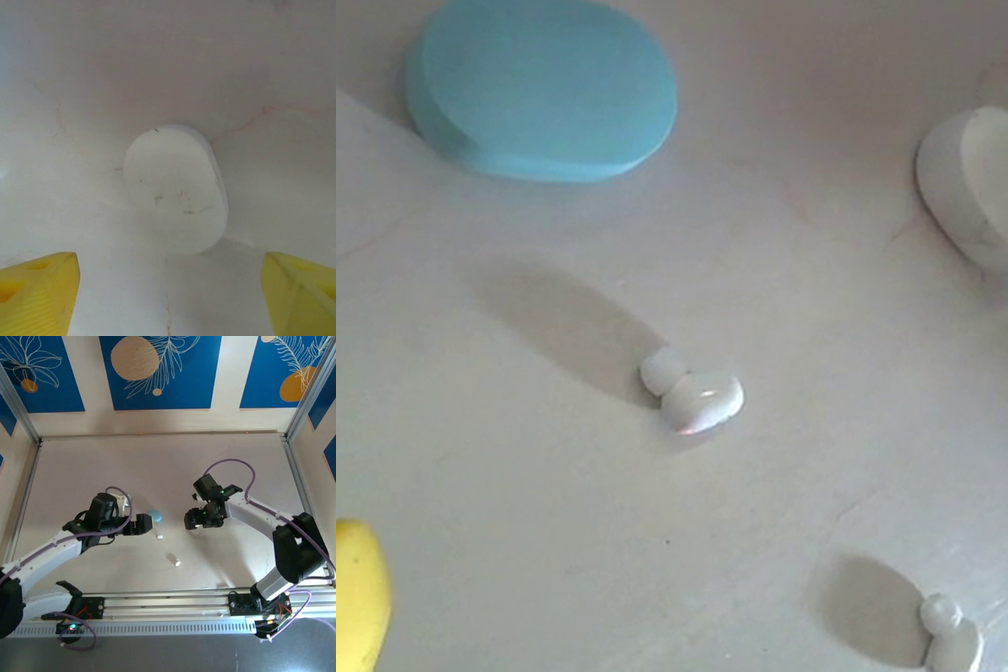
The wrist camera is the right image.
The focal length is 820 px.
**gripper to the white case at (992, 186): go left or go right? Reply in plain English.**
right

**gripper to the blue case at (544, 85): go left or go right? Reply in plain English.**
left

**how much further does the gripper need to advance to be level with the blue case at (544, 85)
Reply in plain English.**
The blue case at (544, 85) is 106 mm ahead.

**distance from camera to the white case at (992, 186)? Reply in plain English.**
Roughly 264 mm.

**Along the tool's up/down axis, how far is the blue case at (544, 85) from the gripper's pointing line? Reply in plain English.**
Jog 28 mm up.

